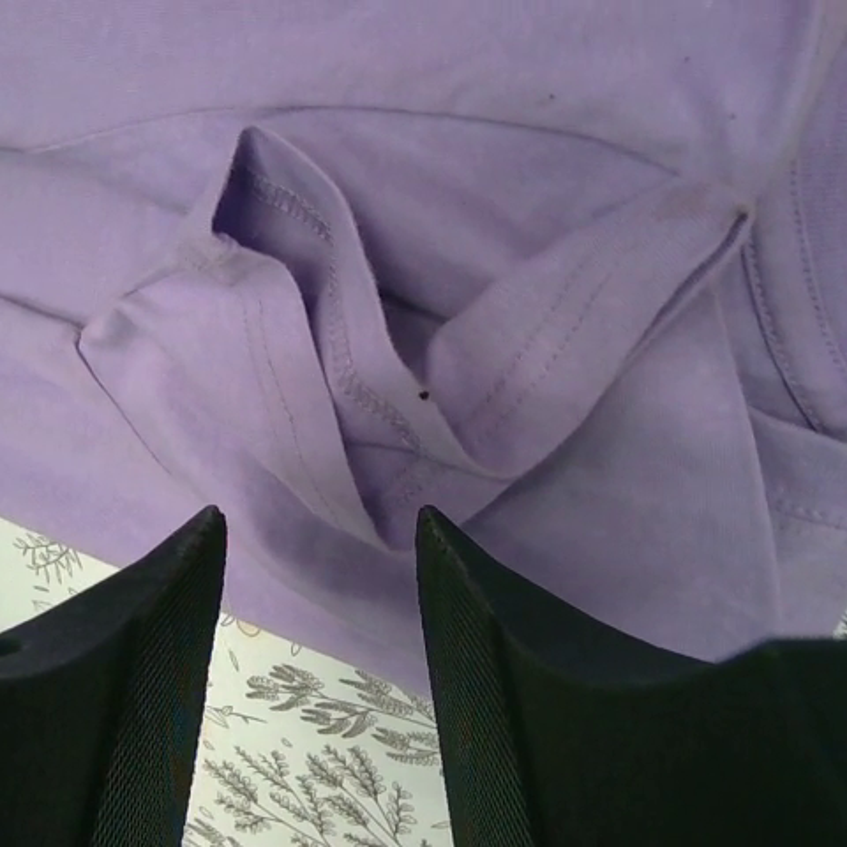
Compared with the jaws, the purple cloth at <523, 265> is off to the right.
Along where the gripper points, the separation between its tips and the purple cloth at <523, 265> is 4.4cm.
